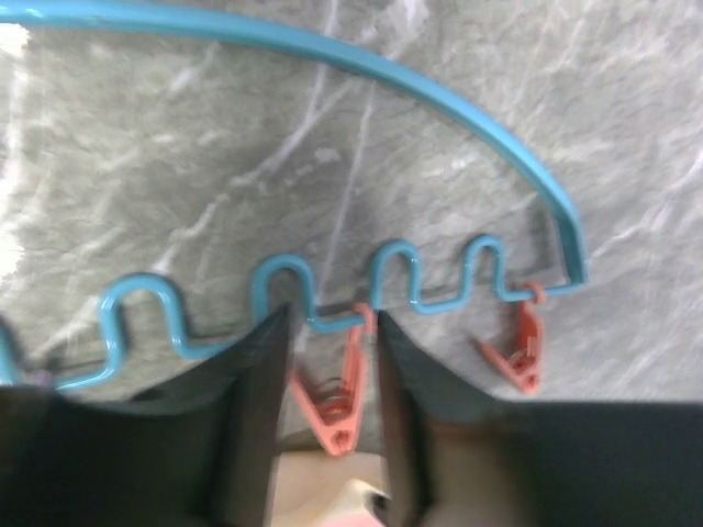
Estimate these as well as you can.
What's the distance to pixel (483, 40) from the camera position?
15.6 cm.
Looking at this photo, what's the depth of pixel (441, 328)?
21.2 cm.
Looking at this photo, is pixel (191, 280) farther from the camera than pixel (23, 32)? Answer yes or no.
Yes.
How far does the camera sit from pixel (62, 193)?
11.8 cm.
